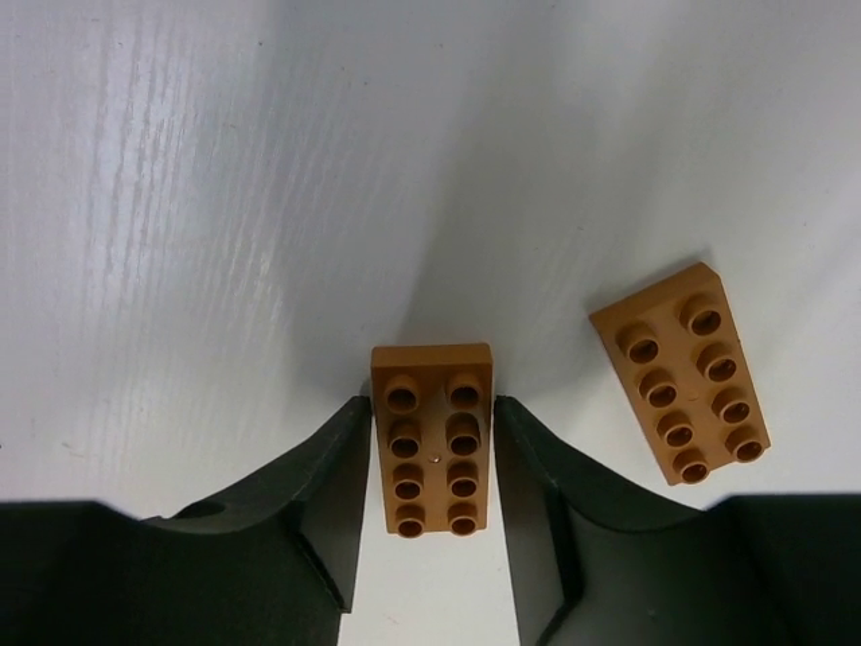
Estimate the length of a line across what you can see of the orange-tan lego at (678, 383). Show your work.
True size ~ 3.1 cm
Opposite edges: (632, 405), (742, 354)
Apparent size = sqrt((742 - 632)**2 + (405 - 354)**2) = 121 px
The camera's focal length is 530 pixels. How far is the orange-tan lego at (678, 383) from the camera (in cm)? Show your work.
Depth = focal length * true size / apparent size = 530 * 3.1 / 121 = 13.6 cm
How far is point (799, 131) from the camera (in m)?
0.117
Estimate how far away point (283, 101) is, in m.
0.110
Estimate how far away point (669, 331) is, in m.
0.132
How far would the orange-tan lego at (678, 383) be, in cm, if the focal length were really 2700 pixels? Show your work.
Depth = focal length * true size / apparent size = 2700 * 3.1 / 121 = 69.2 cm
